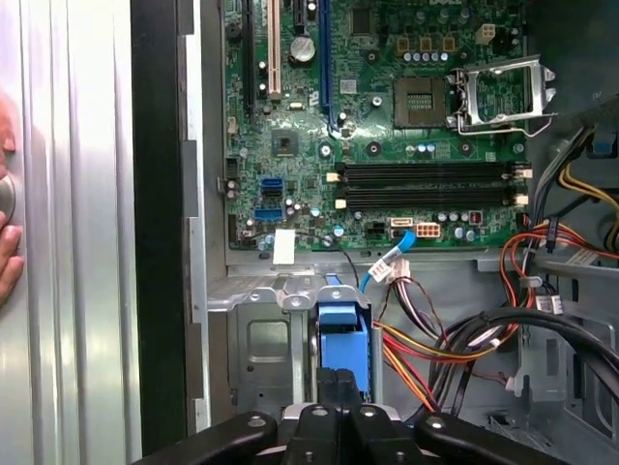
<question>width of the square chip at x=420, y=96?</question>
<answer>4.1 cm</answer>
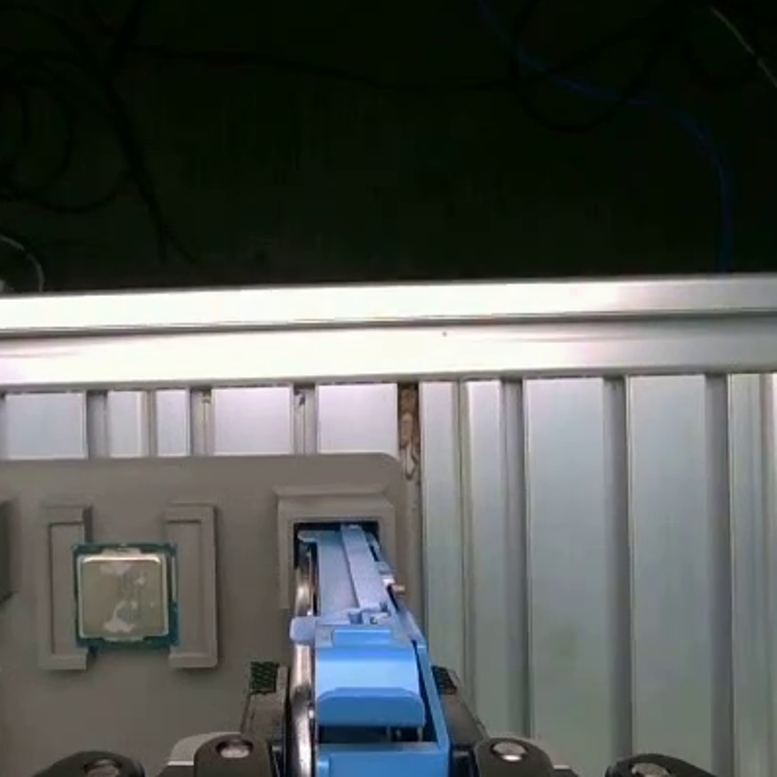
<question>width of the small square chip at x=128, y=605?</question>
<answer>3.5 cm</answer>
